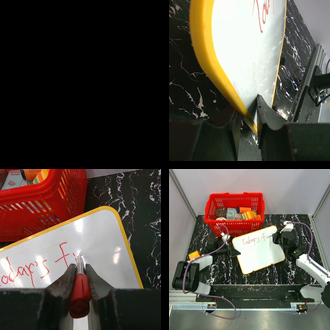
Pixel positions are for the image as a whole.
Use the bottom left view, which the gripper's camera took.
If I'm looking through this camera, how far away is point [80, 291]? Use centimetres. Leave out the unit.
8.4

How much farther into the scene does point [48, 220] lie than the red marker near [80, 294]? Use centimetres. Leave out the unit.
22.9

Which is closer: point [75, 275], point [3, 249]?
point [75, 275]

